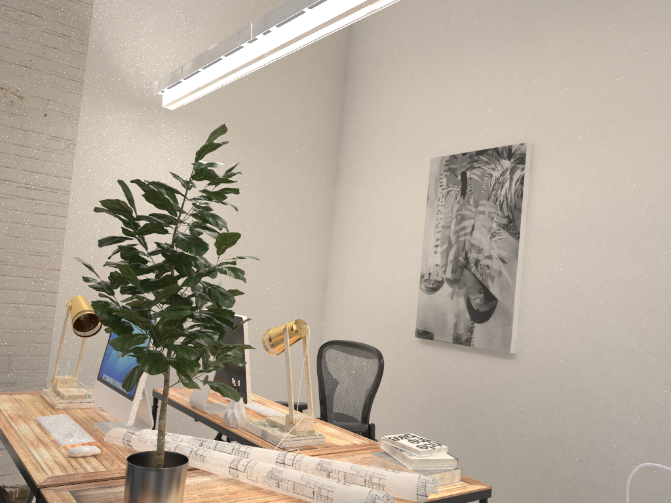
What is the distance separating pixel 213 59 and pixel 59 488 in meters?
2.01

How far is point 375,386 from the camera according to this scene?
10.4 ft

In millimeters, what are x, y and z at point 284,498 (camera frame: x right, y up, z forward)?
(-156, -721, 1757)

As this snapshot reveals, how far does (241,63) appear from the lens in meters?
2.73

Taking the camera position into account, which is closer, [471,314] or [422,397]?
[471,314]

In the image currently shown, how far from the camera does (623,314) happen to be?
2.79 metres

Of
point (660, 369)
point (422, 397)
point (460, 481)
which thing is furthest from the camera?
point (422, 397)

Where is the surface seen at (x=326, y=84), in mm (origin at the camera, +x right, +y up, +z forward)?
(-71, 1413, 4653)

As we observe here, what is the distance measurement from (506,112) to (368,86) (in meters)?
1.39

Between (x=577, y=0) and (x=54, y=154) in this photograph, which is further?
(x=54, y=154)

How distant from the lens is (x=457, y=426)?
11.4 feet

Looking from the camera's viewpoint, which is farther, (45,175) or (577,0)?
(45,175)

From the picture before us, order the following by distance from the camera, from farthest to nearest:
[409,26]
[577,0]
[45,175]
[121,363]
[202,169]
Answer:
[409,26] → [45,175] → [577,0] → [121,363] → [202,169]

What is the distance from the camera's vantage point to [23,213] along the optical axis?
3.34 m

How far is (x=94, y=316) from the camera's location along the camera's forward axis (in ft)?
8.93

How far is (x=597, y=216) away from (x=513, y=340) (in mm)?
799

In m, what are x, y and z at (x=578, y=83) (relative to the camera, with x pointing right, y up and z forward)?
(1.30, 0.95, 3.11)

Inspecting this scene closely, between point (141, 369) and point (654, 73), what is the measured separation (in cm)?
270

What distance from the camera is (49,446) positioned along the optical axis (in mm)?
2046

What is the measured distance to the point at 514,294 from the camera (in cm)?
322

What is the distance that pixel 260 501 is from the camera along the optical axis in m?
1.72

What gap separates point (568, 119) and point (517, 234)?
2.20 ft

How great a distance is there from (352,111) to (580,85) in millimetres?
1960
